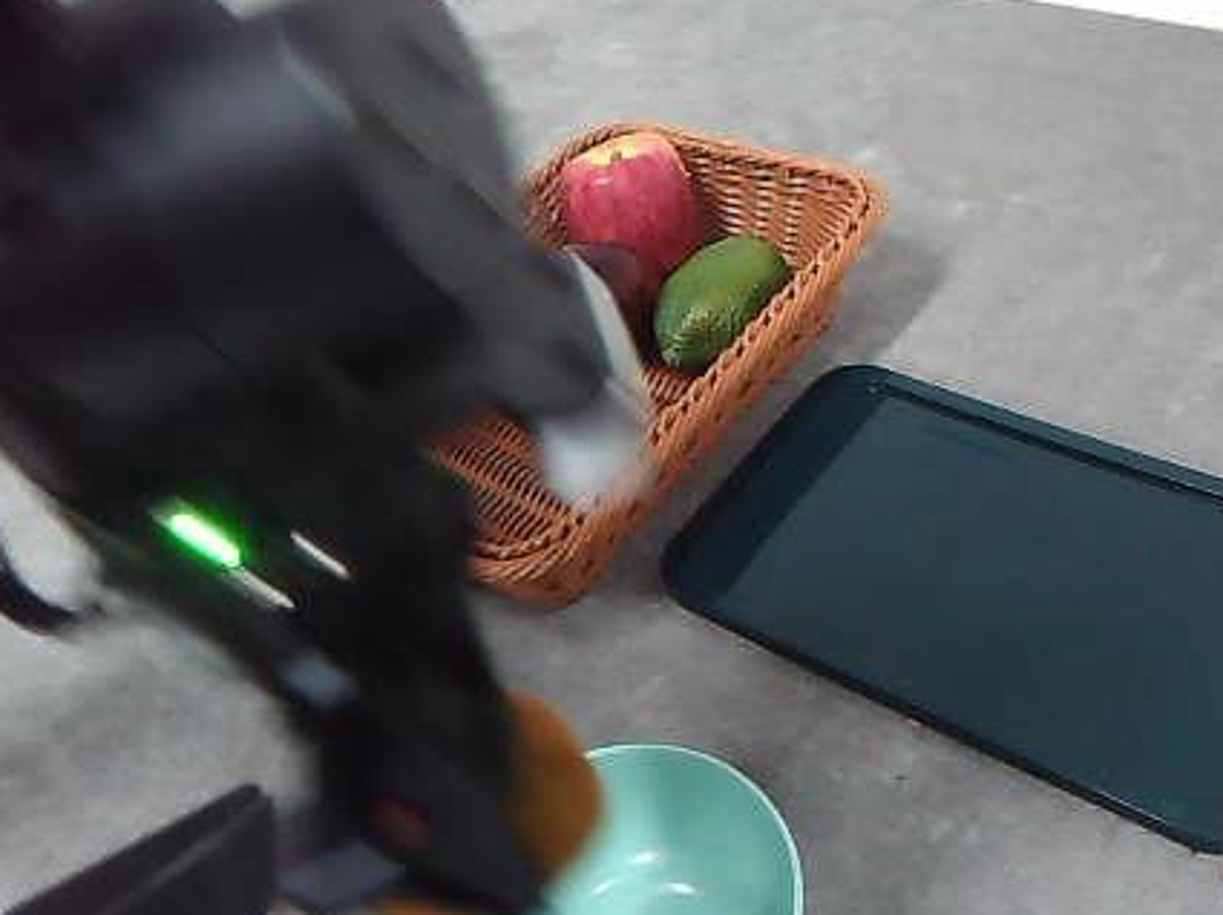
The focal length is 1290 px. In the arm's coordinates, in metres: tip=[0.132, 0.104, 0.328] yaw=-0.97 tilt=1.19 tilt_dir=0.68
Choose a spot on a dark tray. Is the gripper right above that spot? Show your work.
Dark tray: at (1034, 591)
Going straight down, the gripper lands: below the image
Gap right in the image ≈ 0.060 m
Gap up in the image ≈ 0.291 m
Image right, in the arm's axes = (cos(yaw), sin(yaw)) = (cos(-0.97), sin(-0.97)) = (0.565, -0.825)
Image up, in the arm's axes = (-sin(yaw), cos(yaw)) = (0.825, 0.565)
Move = gap right · image right + gap up · image up = 0.060 · (0.565, -0.825) + 0.291 · (0.825, 0.565) = (0.274, 0.115) m
New position = tip + move = (0.132, 0.104) + (0.274, 0.115) = (0.406, 0.219) m
Distance to move = √(0.274² + 0.115²) = 0.297 m
Lined up (within 0.02 m)? 0.297 ≥ 0.02, so no
